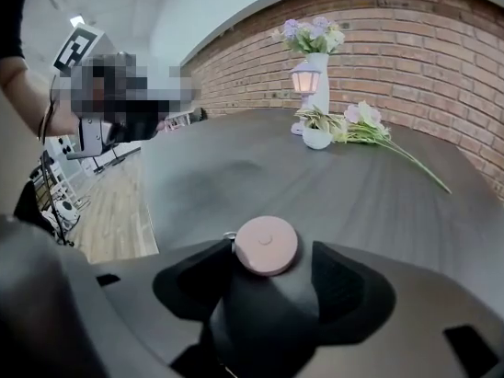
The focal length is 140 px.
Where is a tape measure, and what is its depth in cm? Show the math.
Pixel: (265, 245)
Endpoints: (245, 266), (289, 222)
Size in the image = √((289 − 245)² + (266 − 222)²) = 62 px
Physical size ≈ 4.4 cm
Distance = focal length × physical size ÷ size in the image = 140 × 4.4 ÷ 62 = 9.9 cm
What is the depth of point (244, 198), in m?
0.17
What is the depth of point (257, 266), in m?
0.08
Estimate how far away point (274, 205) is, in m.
0.15
